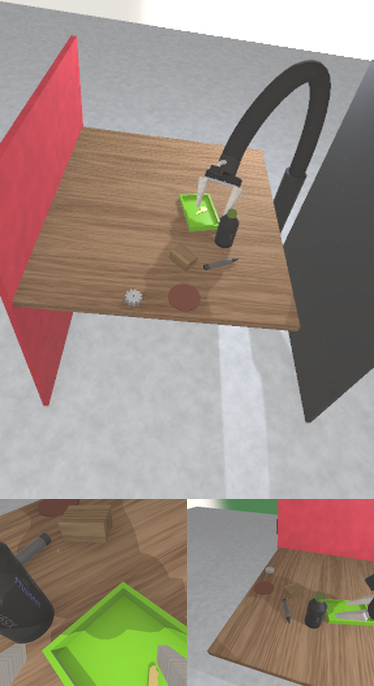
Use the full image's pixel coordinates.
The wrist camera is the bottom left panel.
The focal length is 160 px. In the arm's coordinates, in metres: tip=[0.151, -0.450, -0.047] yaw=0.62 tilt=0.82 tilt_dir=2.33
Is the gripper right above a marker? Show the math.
Marker: pixel (33, 548)
Where the gripper would land if lowered vertically: (100, 664)
Error right in the picture ≈ -0.103 m
Error up in the picture ≈ 0.168 m
Picture right, in the arm's axes = (cos(yaw), sin(yaw)) = (cos(0.62), sin(0.62)) = (0.814, 0.581)
Picture up, in the arm's axes = (-sin(yaw), cos(yaw)) = (-0.581, 0.814)
Move = error right × picture right + error up × picture up = -0.103 × (0.814, 0.581) + 0.168 × (-0.581, 0.814) = (-0.181, 0.077) m
Goal = tip + move = (0.151, -0.450) + (-0.181, 0.077) = (-0.030, -0.373) m
Distance to move = √((-0.181)² + 0.077²) = 0.197 m
Lined up (within 0.02 m)? 0.197 ≥ 0.02, so no
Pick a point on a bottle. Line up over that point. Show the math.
Bottle: pixel (8, 594)
Where the gripper would land if lowered vertically: (100, 664)
Error right in the picture ≈ -0.061 m
Error up in the picture ≈ 0.039 m
Picture right, in the arm's axes = (cos(yaw), sin(yaw)) = (cos(0.62), sin(0.62)) = (0.814, 0.581)
Picture up, in the arm's axes = (-sin(yaw), cos(yaw)) = (-0.581, 0.814)
Move = error right × picture right + error up × picture up = -0.061 × (0.814, 0.581) + 0.039 × (-0.581, 0.814) = (-0.072, -0.004) m
Goal = tip + move = (0.151, -0.450) + (-0.072, -0.004) = (0.079, -0.454) m
Distance to move = √((-0.072)² + (-0.004)²) = 0.072 m
Already lined up (within 0.02 m)? 0.072 ≥ 0.02, so no
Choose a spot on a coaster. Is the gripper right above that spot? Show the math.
Coaster: pixel (55, 506)
Where the gripper would land if lowered vertically: (100, 664)
Error right in the picture ≈ -0.094 m
Error up in the picture ≈ 0.311 m
Picture right, in the arm's axes = (cos(yaw), sin(yaw)) = (cos(0.62), sin(0.62)) = (0.814, 0.581)
Picture up, in the arm's axes = (-sin(yaw), cos(yaw)) = (-0.581, 0.814)
Move = error right × picture right + error up × picture up = -0.094 × (0.814, 0.581) + 0.311 × (-0.581, 0.814) = (-0.257, 0.199) m
Goal = tip + move = (0.151, -0.450) + (-0.257, 0.199) = (-0.106, -0.251) m
Distance to move = √((-0.257)² + 0.199²) = 0.325 m
Lined up (within 0.02 m)? 0.325 ≥ 0.02, so no
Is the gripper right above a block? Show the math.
Block: pixel (86, 523)
Where the gripper would land if lowered vertically: (100, 664)
Error right in the picture ≈ -0.015 m
Error up in the picture ≈ 0.184 m
Picture right, in the arm's axes = (cos(yaw), sin(yaw)) = (cos(0.62), sin(0.62)) = (0.814, 0.581)
Picture up, in the arm's axes = (-sin(yaw), cos(yaw)) = (-0.581, 0.814)
Move = error right × picture right + error up × picture up = -0.015 × (0.814, 0.581) + 0.184 × (-0.581, 0.814) = (-0.119, 0.141) m
Goal = tip + move = (0.151, -0.450) + (-0.119, 0.141) = (0.032, -0.309) m
Distance to move = √((-0.119)² + 0.141²) = 0.185 m
Lined up (within 0.02 m)? 0.185 ≥ 0.02, so no
